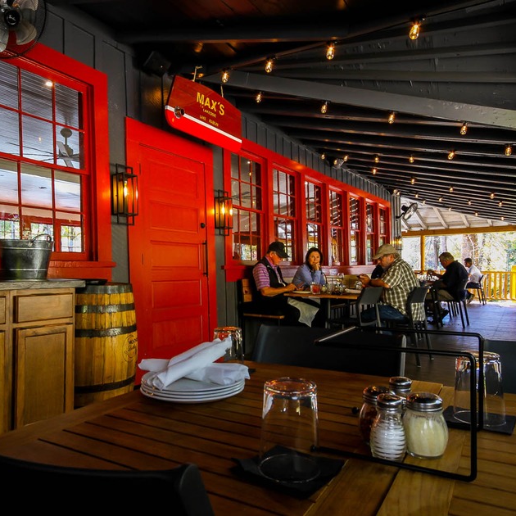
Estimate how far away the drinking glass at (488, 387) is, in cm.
100.9
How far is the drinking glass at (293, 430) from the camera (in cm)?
80.0
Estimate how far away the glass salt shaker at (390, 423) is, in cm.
81.2
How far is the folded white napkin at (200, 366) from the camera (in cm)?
123.7
